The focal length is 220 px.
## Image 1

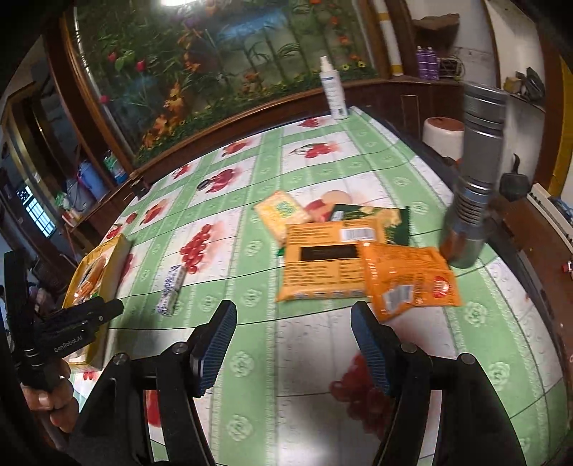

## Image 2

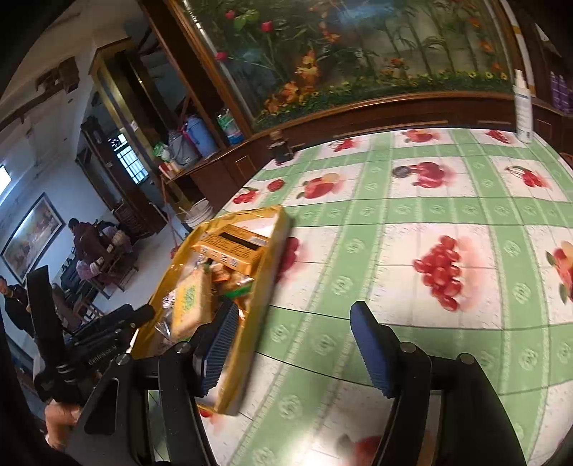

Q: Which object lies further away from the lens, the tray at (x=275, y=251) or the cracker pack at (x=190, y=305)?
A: the tray
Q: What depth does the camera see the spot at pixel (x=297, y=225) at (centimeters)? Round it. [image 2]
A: 35 cm
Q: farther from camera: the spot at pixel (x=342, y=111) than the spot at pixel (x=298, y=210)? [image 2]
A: yes
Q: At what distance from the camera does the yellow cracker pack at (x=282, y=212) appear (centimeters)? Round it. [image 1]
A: 25 cm
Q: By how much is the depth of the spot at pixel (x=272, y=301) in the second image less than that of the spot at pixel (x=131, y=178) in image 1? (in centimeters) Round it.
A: 32 cm
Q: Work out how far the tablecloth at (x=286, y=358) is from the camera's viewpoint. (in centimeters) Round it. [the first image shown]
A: 16 cm
